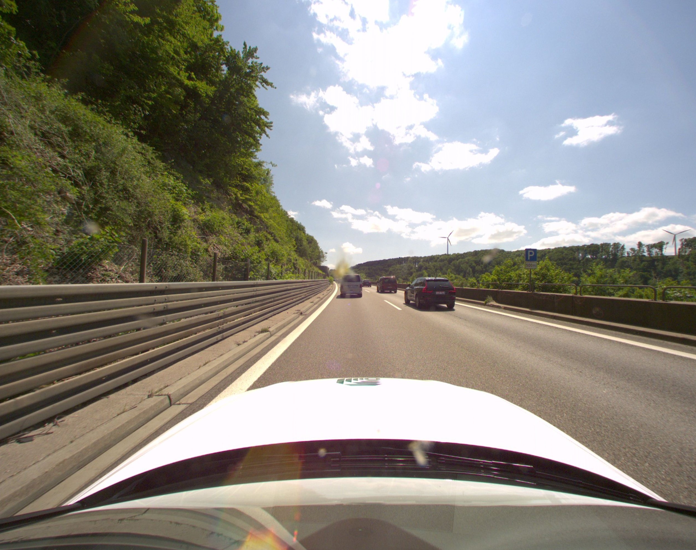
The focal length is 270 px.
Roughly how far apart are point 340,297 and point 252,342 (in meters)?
16.2

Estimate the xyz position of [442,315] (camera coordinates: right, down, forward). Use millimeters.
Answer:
(3994, 1665, 11104)

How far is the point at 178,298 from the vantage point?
4.63 meters

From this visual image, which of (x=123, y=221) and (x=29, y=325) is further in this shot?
(x=123, y=221)

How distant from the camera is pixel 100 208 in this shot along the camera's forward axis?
710 cm

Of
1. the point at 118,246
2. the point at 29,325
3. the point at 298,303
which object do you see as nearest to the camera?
the point at 29,325

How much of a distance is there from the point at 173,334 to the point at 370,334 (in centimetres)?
457

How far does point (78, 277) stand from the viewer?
18.8 ft

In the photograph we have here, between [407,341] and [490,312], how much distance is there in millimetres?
7206

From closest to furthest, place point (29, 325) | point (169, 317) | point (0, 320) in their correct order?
point (0, 320) → point (29, 325) → point (169, 317)

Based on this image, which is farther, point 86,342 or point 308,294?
point 308,294

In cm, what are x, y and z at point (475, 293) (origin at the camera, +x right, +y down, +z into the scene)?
(819, 121, 1693)

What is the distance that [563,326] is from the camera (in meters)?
7.97

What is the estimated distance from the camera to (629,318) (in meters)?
7.47

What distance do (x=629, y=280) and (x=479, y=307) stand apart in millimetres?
12381

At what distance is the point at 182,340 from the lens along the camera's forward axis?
474 centimetres

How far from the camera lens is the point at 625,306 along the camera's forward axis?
759 cm

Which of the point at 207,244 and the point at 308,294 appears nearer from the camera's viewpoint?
the point at 207,244

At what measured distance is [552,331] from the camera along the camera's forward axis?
24.3ft

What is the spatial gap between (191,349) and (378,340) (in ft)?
13.1

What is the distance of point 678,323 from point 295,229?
3039 inches

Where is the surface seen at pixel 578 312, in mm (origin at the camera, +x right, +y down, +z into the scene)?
(8130, 1328, 9198)

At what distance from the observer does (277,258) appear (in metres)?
21.1
